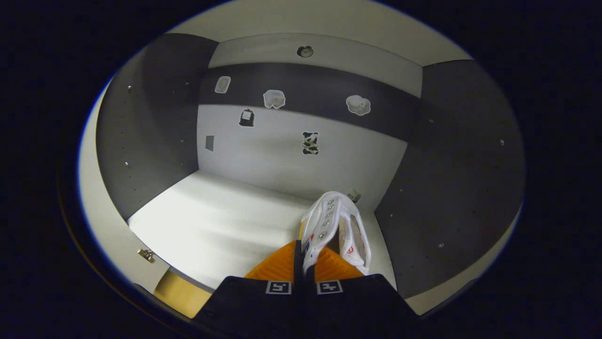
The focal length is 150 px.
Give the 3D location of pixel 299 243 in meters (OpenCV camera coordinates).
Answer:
(-0.002, 0.076, 0.129)

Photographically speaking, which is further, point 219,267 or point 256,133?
point 256,133

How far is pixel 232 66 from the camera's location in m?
0.232

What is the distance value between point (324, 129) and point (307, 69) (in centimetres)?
14.7

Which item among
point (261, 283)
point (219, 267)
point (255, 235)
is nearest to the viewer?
point (261, 283)

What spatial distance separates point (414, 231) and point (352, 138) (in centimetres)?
22.5

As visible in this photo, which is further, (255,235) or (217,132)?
(217,132)

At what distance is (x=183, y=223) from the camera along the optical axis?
188mm

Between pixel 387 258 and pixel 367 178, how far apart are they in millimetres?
199

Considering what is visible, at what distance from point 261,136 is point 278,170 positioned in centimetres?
9.4

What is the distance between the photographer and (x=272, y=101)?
0.270 m

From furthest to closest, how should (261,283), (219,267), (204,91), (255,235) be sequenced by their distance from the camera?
(204,91) > (255,235) > (219,267) > (261,283)

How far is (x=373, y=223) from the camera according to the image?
30.3 centimetres

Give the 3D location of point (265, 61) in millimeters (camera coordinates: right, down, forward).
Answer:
(-77, -265, 227)

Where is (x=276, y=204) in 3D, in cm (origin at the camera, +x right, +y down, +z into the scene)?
(-5.5, 7.6, 31.3)

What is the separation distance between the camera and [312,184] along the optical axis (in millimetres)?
340

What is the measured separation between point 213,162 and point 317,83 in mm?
329

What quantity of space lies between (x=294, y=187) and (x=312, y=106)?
20.6 cm

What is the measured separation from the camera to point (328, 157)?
1.008 ft

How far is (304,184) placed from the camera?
1.125 feet

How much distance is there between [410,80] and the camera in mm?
196

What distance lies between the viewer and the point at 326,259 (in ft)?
0.328

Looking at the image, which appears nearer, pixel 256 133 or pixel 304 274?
pixel 304 274
